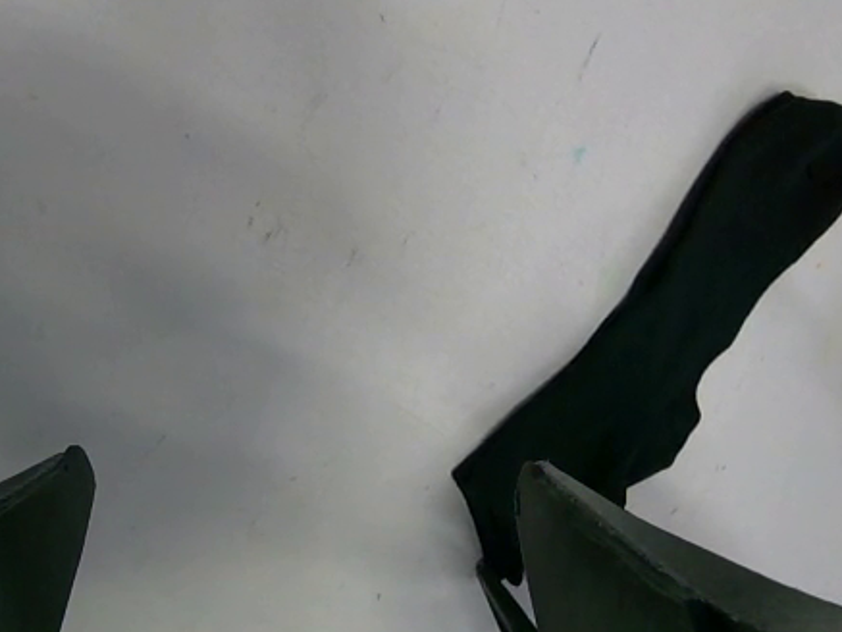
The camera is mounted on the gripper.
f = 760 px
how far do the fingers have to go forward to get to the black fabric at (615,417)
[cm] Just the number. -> 12.8
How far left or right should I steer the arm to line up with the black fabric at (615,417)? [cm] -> right 13.4
